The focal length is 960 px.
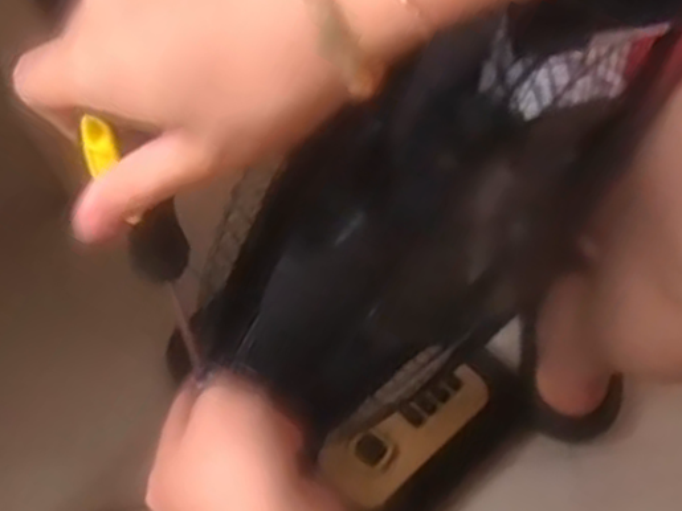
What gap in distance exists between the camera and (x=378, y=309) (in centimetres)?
75.9

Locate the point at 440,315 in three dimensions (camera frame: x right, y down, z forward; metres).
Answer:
(0.076, 0.048, 0.763)

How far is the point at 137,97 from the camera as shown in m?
0.30

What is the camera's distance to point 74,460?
2.775 ft

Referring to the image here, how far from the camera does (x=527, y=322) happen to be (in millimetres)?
909

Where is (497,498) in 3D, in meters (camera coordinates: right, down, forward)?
(0.143, 0.226, 0.889)

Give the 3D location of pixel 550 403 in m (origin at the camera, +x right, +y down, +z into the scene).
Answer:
(0.185, 0.134, 0.873)

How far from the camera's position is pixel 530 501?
2.916ft

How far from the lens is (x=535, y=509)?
0.89 meters

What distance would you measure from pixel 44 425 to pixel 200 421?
49.8cm

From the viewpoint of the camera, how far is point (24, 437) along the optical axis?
0.82 metres

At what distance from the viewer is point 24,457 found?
2.673 ft

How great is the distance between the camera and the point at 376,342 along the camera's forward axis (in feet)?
2.53
